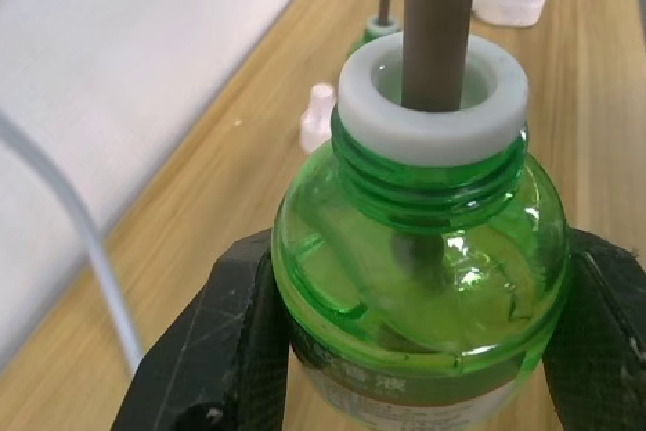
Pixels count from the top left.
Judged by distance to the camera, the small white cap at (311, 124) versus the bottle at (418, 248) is farther.
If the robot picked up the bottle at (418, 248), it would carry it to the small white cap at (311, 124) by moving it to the left in the frame.
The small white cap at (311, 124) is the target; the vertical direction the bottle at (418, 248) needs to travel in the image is up.
